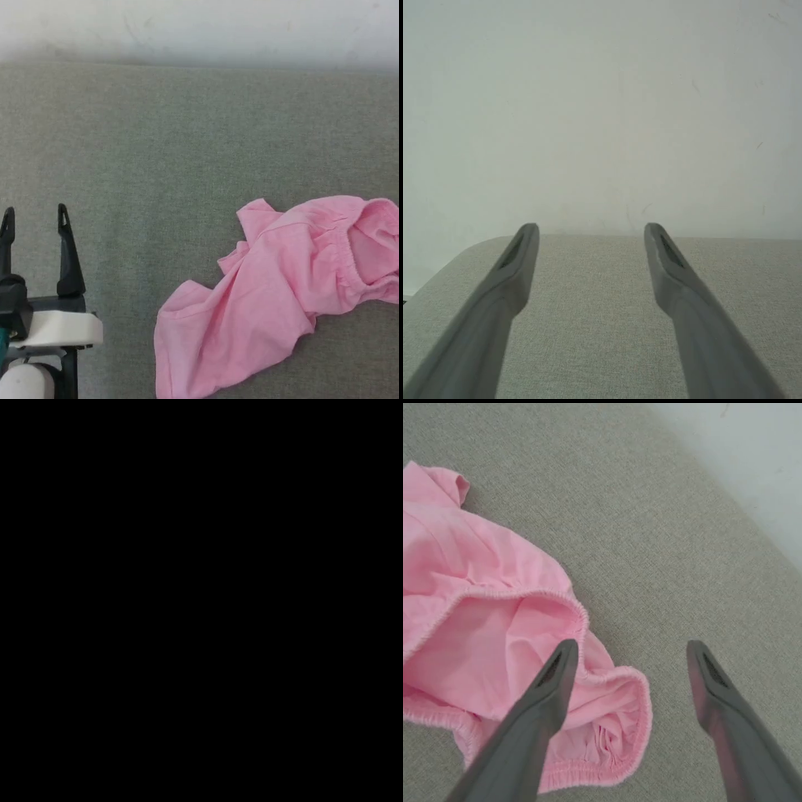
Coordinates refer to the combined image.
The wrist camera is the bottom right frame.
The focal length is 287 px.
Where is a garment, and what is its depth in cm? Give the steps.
Position in the image: (409, 595)
Edge pixels: (414, 722), (496, 524)
Span in the image = √((496 - 414)² + (722 - 524)²) = 214 px
Real span ≈ 12.5 cm
Depth = focal length · real span / span in the image = 287 · 12.5 / 214 = 16.8 cm
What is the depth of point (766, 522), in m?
0.431
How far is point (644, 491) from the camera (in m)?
0.281
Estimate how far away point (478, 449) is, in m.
0.233
